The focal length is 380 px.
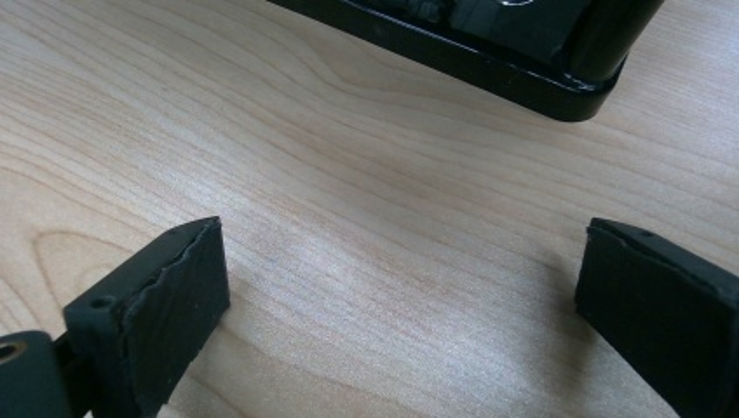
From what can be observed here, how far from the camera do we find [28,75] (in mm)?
135

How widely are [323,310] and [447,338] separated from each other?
0.107 ft

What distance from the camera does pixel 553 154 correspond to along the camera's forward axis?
0.120 metres

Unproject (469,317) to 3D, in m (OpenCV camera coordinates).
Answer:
(0.026, 0.028, 0.098)

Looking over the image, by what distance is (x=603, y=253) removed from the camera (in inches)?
3.06

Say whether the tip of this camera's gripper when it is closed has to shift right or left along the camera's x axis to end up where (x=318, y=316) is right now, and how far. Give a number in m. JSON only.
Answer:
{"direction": "left", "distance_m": 0.022}

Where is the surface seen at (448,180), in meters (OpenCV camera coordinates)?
(0.024, -0.009, 0.116)

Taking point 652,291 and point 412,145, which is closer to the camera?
point 652,291

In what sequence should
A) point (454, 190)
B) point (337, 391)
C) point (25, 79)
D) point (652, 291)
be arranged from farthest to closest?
point (25, 79) > point (454, 190) > point (337, 391) > point (652, 291)

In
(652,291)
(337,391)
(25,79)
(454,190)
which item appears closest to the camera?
(652,291)

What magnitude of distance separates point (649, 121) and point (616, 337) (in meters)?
0.086

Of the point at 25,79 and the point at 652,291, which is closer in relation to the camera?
the point at 652,291

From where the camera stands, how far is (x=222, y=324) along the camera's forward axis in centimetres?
9.7

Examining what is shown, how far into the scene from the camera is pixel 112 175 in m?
0.117

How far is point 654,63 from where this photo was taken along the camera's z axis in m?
0.138

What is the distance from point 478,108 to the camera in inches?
5.03

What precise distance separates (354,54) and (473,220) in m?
0.076

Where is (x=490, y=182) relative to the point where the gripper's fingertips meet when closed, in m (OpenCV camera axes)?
(0.028, -0.015, 0.003)

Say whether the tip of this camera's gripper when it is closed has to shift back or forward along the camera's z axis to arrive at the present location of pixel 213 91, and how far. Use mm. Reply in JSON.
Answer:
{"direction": "forward", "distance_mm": 20}

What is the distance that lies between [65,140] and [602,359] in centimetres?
17.1

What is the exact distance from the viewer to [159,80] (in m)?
0.134

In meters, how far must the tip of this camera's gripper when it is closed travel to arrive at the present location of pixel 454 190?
0.021

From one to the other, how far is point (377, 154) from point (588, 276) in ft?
0.220

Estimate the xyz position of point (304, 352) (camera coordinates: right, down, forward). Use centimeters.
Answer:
(-1.6, 3.6, 9.4)

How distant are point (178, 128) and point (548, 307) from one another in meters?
0.125

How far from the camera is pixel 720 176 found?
0.116 meters

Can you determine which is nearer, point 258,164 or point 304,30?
point 258,164
